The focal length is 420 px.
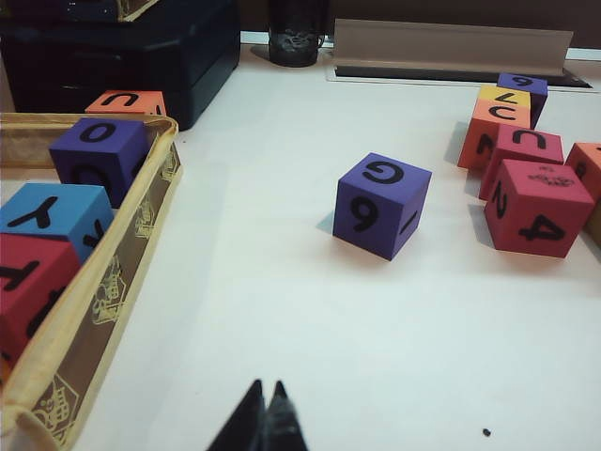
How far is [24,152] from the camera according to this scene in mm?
363

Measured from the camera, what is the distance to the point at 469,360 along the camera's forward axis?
0.242 m

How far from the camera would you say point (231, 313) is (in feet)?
0.853

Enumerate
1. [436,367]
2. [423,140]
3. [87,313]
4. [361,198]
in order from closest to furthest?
1. [87,313]
2. [436,367]
3. [361,198]
4. [423,140]

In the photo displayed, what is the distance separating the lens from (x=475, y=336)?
256 millimetres

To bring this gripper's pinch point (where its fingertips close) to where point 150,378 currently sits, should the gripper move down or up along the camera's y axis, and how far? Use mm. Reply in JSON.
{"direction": "down", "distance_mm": 41}

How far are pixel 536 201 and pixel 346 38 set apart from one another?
0.458 meters

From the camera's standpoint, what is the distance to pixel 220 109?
1.625 feet

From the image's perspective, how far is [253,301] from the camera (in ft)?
0.883

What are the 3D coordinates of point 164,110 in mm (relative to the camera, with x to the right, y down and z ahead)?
(-136, -110, 404)

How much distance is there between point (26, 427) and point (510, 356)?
239 mm

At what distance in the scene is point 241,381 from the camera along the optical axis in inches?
8.84

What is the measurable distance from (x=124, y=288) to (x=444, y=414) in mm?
192

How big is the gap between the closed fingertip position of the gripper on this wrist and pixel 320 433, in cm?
12.8

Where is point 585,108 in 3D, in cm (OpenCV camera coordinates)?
(35.9, -15.3, 55.5)

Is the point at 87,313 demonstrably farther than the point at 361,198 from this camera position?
No

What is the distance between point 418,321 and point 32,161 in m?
0.343

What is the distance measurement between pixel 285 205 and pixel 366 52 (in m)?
0.413

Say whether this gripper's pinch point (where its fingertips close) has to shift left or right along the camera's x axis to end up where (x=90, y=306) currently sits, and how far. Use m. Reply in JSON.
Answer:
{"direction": "left", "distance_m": 0.098}

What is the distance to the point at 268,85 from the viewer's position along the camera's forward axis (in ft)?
1.849

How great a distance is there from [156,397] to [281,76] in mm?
479

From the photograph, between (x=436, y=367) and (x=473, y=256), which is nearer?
(x=436, y=367)

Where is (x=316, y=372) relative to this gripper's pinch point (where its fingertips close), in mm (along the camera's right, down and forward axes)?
(14, 41, 137)

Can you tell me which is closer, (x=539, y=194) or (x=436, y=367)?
(x=436, y=367)

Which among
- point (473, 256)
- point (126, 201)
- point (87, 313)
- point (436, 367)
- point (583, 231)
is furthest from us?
point (583, 231)

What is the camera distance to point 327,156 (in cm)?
42.2

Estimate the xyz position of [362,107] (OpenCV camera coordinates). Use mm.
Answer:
(65, -146, 522)
